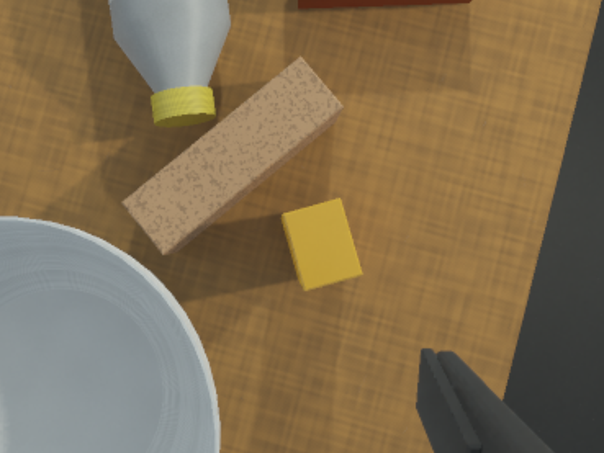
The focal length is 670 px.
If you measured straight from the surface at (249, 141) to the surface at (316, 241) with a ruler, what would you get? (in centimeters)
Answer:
6.1 cm.
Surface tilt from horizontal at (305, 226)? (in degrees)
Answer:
0°.
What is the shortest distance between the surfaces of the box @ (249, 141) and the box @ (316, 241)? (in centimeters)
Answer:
2.1 cm.
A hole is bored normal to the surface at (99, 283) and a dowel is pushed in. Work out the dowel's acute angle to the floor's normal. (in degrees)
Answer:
51°.
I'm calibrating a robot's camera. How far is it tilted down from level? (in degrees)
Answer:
88°.
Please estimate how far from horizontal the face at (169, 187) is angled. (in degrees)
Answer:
0°.
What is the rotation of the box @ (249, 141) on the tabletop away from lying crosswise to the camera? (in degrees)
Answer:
40°.
